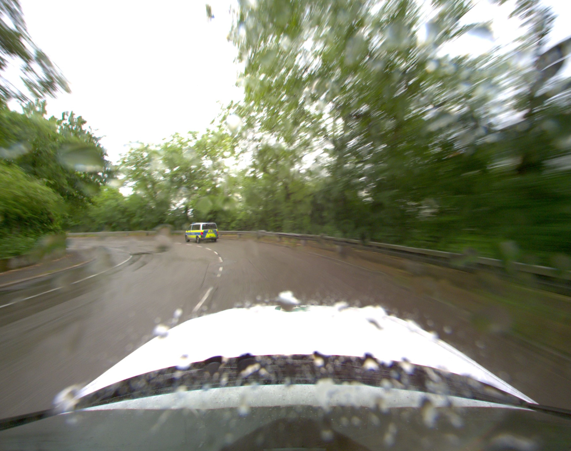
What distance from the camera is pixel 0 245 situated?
8745 millimetres

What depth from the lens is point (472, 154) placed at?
6.73 m

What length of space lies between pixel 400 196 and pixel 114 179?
21.7 metres

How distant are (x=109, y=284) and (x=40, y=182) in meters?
10.9

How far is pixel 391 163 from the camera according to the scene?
6809 mm

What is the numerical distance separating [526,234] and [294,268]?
586 cm

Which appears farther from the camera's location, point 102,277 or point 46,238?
point 46,238

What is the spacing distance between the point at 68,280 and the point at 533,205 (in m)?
13.7

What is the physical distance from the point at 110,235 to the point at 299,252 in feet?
127

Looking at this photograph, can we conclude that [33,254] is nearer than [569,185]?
No

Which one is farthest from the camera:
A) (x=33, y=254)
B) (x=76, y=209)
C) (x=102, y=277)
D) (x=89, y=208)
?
(x=89, y=208)

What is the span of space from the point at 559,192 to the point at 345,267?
4945mm

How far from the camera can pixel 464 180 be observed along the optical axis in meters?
7.15

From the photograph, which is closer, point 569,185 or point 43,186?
point 569,185

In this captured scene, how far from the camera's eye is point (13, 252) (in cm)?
923

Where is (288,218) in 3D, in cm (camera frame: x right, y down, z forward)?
(-11, -50, 1954)

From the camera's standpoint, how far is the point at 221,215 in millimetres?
29380

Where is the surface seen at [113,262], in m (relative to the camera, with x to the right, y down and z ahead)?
(-8.97, 1.95, 10.91)

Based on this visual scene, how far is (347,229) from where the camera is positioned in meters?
12.0

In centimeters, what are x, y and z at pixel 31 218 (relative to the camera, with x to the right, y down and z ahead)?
(-1424, -31, 1177)

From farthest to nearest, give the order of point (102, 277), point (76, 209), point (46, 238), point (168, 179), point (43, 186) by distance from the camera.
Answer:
point (168, 179) → point (76, 209) → point (46, 238) → point (43, 186) → point (102, 277)

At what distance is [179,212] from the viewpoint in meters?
32.2

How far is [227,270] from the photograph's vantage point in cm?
760
